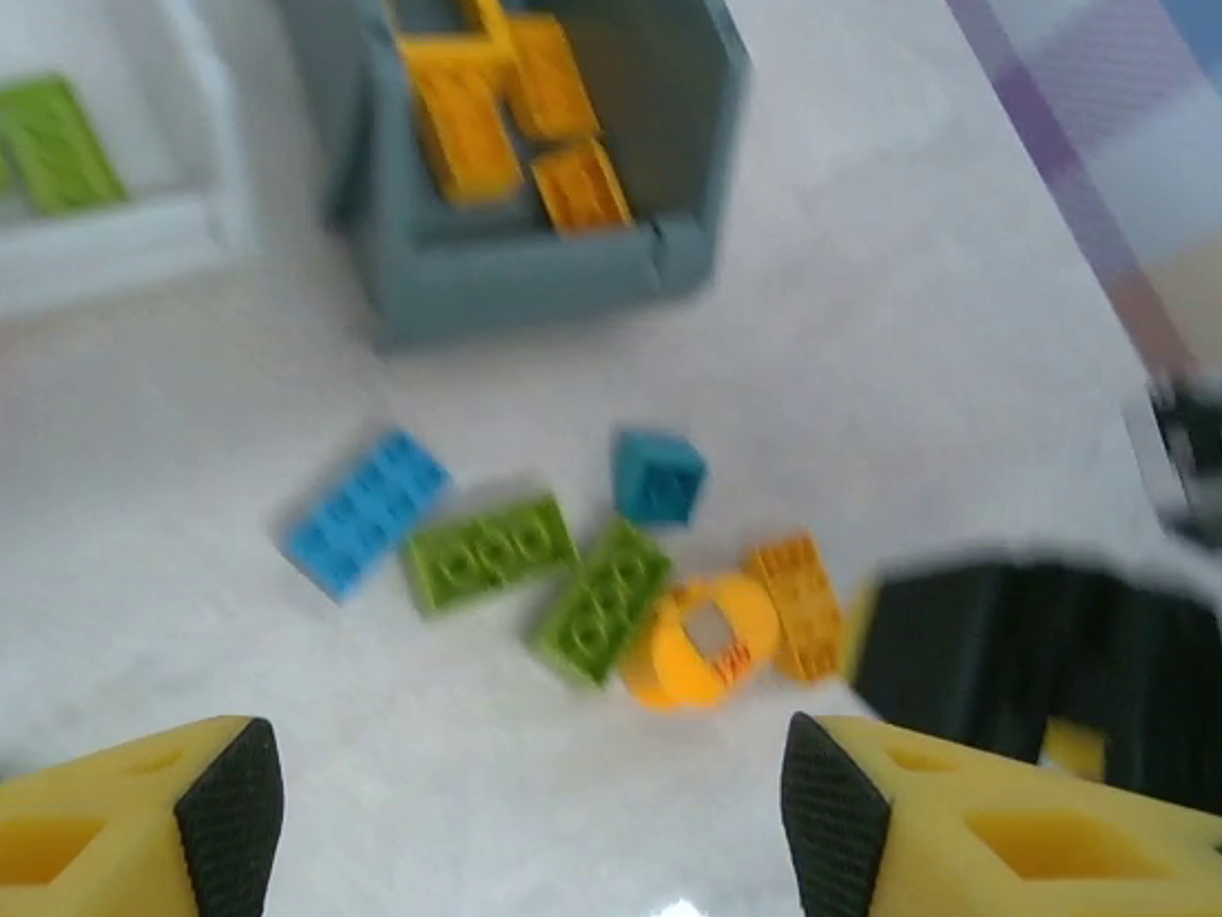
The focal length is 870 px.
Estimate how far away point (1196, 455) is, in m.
0.23
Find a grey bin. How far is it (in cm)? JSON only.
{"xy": [682, 145], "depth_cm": 36.8}
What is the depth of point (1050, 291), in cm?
53.5
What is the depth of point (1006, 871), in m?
0.06
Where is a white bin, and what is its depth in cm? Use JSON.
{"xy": [206, 189], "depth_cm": 32.0}
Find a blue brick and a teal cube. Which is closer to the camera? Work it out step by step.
Blue brick: at (366, 508), depth ≈ 32.7 cm
Teal cube: at (660, 475), depth ≈ 37.2 cm
Compare the depths: 32.7 < 37.2
Answer: blue brick
